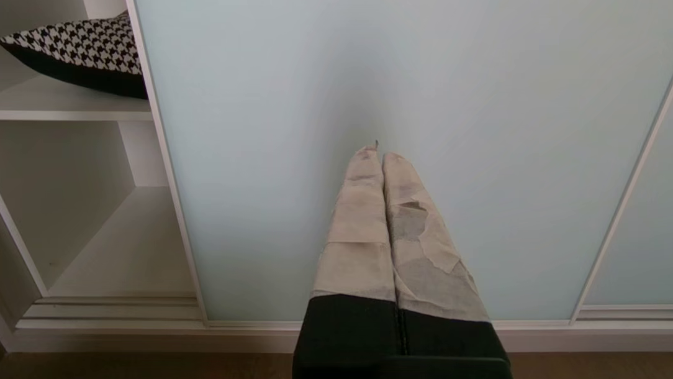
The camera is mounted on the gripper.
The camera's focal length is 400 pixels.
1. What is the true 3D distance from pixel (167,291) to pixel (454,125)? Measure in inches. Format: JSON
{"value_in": 29.3}
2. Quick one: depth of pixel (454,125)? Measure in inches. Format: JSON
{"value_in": 24.3}
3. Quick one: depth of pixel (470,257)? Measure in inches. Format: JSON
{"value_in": 29.8}
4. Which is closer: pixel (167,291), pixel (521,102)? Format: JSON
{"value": "pixel (521,102)"}
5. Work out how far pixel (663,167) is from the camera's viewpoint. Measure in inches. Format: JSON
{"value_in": 25.8}
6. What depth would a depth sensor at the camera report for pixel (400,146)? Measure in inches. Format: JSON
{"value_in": 25.1}
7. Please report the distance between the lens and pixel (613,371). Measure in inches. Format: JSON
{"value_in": 34.2}
